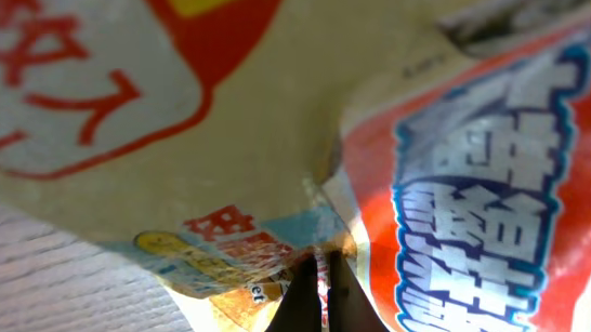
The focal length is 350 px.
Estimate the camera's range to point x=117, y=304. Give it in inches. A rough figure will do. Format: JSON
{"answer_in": 4}

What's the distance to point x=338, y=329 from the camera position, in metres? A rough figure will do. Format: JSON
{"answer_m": 0.06}

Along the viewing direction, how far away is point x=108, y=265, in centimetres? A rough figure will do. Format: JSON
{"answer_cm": 9}

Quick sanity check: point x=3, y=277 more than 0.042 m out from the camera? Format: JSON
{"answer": true}

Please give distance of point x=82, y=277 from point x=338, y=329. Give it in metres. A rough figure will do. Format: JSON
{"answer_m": 0.07}

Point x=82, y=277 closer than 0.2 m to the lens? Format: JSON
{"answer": true}

